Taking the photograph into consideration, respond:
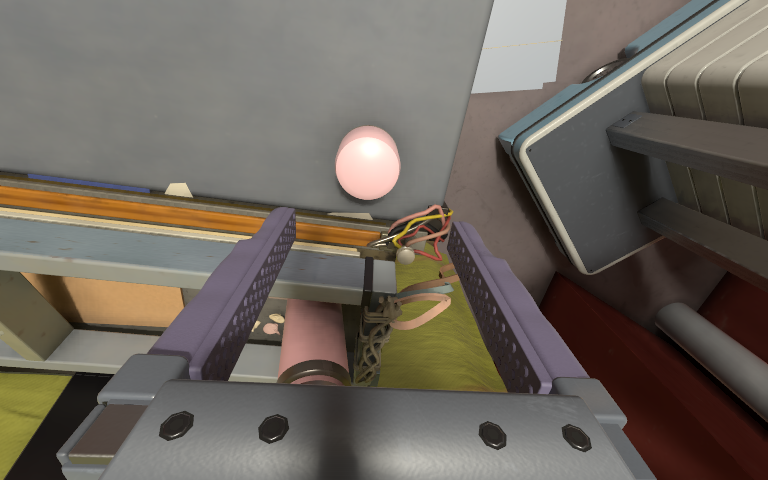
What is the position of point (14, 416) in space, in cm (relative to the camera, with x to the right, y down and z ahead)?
(-45.0, 21.5, 38.6)

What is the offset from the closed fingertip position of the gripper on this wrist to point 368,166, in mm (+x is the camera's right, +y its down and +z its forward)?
(-8, -59, 113)

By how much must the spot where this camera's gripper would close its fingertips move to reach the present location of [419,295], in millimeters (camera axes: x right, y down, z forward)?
(36, 54, 109)

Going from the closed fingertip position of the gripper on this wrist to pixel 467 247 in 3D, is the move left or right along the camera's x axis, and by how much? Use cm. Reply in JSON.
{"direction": "right", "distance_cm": 4.2}

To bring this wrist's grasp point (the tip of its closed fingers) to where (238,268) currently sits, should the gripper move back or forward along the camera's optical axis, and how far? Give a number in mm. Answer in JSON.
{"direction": "back", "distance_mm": 61}

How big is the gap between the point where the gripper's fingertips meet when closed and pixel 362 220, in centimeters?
20.1

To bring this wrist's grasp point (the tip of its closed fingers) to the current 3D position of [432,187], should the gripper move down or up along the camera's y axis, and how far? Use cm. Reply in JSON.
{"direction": "up", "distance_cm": 5.3}

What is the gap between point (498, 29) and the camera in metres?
0.881

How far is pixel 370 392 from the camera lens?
0.060m

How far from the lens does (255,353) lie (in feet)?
1.348

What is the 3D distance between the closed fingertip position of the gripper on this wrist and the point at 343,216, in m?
0.208

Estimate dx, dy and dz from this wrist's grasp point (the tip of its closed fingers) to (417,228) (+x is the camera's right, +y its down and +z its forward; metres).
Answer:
(0.042, -0.007, 0.180)

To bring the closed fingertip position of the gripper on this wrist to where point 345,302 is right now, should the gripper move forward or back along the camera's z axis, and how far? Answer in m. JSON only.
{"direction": "forward", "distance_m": 0.117}

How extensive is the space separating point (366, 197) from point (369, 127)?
0.071 metres

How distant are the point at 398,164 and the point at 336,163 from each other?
55 mm

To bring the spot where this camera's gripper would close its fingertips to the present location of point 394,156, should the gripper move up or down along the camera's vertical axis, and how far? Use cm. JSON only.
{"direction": "up", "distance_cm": 6.8}

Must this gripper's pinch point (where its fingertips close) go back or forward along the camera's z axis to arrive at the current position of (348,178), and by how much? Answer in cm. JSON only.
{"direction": "forward", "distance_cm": 11.7}

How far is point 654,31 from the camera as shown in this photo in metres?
0.878

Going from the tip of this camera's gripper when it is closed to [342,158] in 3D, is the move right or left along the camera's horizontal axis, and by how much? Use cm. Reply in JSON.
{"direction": "left", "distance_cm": 3.1}
